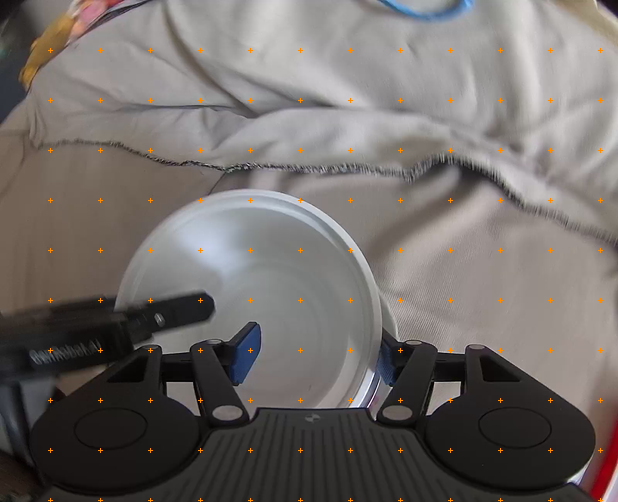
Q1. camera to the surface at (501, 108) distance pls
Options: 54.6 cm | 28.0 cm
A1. 28.0 cm

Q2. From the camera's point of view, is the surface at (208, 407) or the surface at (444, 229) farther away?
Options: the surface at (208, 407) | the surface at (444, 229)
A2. the surface at (444, 229)

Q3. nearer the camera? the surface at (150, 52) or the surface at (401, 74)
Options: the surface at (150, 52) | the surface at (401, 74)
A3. the surface at (401, 74)

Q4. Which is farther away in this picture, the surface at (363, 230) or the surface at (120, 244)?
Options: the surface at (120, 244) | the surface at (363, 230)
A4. the surface at (120, 244)

